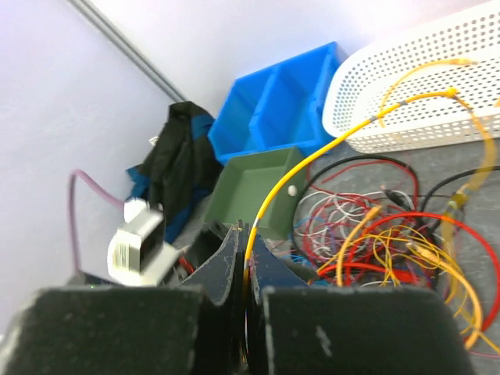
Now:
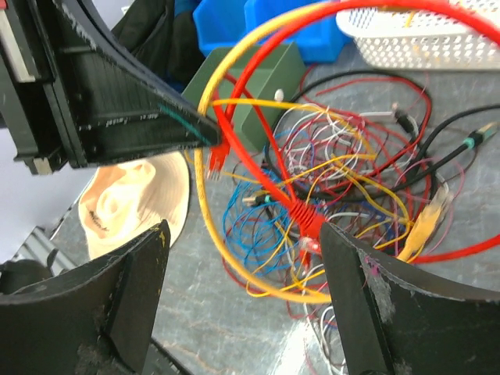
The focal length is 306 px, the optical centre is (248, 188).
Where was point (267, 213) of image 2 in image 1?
hidden
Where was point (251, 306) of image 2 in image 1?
out of view
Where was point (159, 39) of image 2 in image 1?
[185, 160]
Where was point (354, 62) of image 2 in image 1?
[346, 151]
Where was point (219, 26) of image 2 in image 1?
[229, 139]
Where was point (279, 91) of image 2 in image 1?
[292, 186]
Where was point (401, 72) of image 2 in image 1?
[385, 154]
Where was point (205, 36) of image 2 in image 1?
[220, 149]
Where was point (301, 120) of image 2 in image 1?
[314, 206]
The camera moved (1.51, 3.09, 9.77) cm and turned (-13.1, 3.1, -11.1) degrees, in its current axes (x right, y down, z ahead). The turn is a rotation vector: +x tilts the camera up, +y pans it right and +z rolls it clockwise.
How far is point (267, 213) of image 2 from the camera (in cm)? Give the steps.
Same point in image 1: hidden, so can't triangulate
Estimated depth ≈ 42.7 cm
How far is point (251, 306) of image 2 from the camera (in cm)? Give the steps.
Same point in image 1: out of view, so can't triangulate
Estimated depth ≈ 38.4 cm
